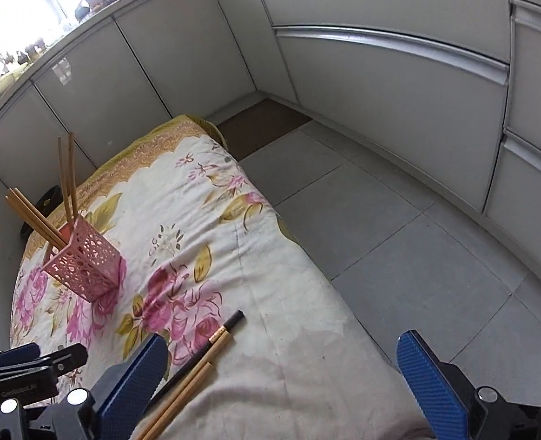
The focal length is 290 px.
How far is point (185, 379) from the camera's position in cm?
22.8

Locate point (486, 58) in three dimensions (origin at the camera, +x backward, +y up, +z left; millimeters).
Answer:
(-282, 253, -308)

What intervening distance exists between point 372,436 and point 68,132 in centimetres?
132.9

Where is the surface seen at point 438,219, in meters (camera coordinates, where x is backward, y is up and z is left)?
(-0.605, 0.011, -0.401)

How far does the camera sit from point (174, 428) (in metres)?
0.201

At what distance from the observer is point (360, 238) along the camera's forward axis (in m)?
0.650

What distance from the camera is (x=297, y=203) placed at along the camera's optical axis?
2.611ft

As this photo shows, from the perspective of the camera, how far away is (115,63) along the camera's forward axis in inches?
35.55

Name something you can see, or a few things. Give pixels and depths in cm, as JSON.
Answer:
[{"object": "grey tiled floor", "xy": [405, 250], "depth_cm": 58.7}, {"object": "cloth", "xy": [288, 368], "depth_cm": 21.0}]

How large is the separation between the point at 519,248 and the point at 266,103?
3.937 feet

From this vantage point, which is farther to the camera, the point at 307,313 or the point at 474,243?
the point at 474,243

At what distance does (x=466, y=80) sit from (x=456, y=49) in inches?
2.13

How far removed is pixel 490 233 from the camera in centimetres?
50.3

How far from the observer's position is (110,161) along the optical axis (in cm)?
66.1

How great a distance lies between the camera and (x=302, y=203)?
78.9cm

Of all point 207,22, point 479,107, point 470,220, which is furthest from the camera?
point 207,22

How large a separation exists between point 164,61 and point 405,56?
94.9 cm

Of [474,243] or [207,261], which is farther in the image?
[474,243]
